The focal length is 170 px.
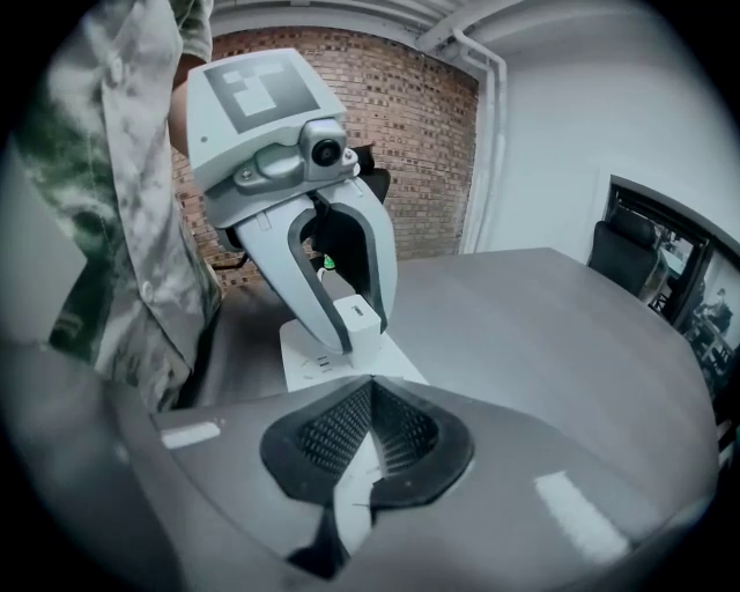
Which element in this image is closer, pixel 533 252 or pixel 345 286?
pixel 345 286

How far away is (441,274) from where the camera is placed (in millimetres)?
296

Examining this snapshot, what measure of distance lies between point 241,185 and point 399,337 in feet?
0.575

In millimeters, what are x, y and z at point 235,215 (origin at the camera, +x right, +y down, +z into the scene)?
(-79, -45, 81)

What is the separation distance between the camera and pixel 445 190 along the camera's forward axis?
1490 millimetres

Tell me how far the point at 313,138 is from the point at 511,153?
185.7 cm

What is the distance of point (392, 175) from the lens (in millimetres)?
1259

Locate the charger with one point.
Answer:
(356, 315)

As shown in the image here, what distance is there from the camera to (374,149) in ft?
3.635

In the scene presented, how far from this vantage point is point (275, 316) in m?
0.204

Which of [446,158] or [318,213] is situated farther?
[446,158]

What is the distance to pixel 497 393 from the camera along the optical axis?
0.114 m

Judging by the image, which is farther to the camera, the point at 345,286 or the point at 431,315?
the point at 345,286

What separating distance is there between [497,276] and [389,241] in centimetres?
28.5

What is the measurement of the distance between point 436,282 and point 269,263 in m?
0.241

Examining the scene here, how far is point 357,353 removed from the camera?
11.4cm

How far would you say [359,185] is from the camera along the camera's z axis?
12.3 centimetres

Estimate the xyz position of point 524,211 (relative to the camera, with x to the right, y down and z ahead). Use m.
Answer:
(1.246, -0.668, 1.084)

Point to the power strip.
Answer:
(312, 364)
